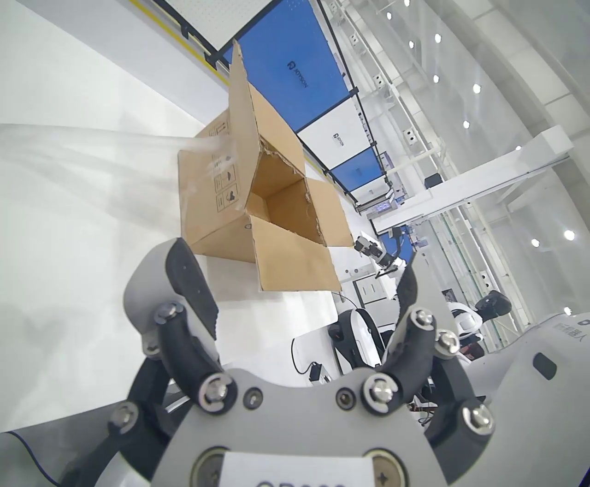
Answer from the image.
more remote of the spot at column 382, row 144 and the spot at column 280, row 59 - The spot at column 382, row 144.
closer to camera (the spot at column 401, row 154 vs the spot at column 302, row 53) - The spot at column 302, row 53.
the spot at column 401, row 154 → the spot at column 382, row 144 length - 2.5 feet.
